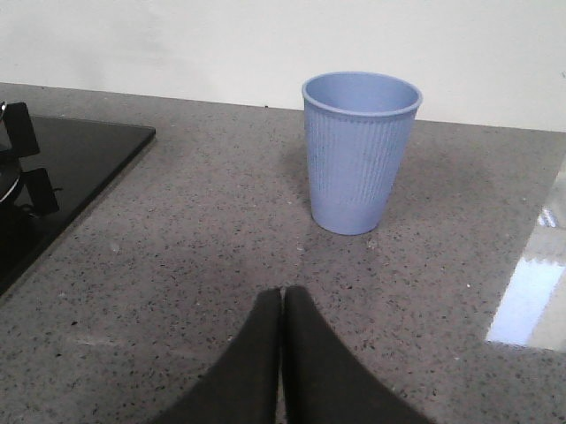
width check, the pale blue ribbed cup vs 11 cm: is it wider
Nope
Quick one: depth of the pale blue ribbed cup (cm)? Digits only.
26.2
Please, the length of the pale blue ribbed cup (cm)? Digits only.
12.0
